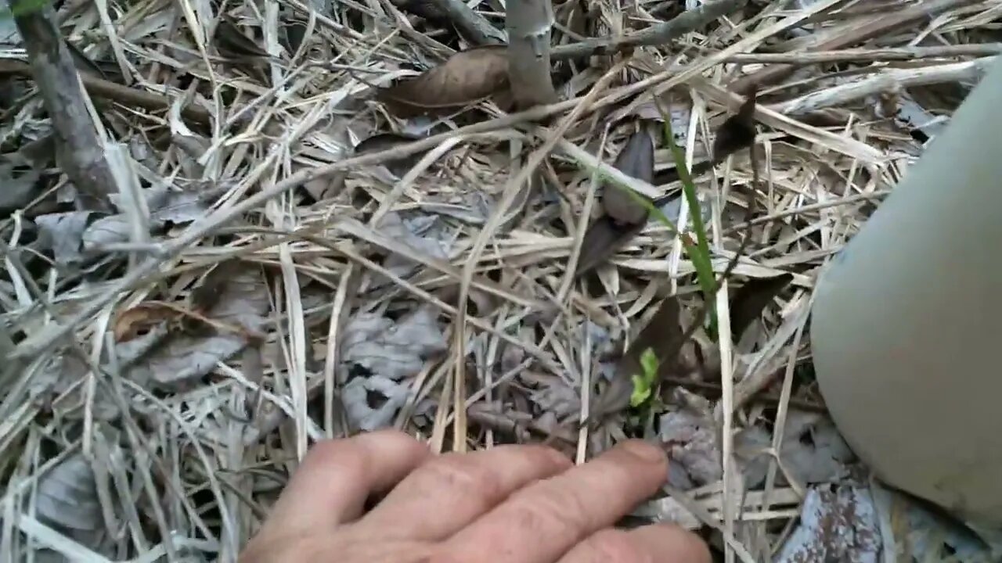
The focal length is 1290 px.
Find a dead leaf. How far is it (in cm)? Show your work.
Location: (210, 344)
Endpoints: (139, 384), (264, 285)
Size in the image = sqrt((264 - 139)**2 + (384 - 285)**2) = 159 px
Actual size ~ 5.3 cm
Distance = focal length * actual size / size in the image = 1290 * 5.3 / 159 = 43.0 cm
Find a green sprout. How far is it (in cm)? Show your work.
Location: (644, 378)
Endpoints: (636, 407), (652, 349)
Size in the image = sqrt((652 - 636)**2 + (407 - 349)**2) = 60 px
Actual size ~ 1.9 cm
Distance = focal length * actual size / size in the image = 1290 * 1.9 / 60 = 40.9 cm
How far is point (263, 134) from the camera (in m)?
0.471
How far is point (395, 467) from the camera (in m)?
0.394
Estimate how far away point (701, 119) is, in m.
0.476
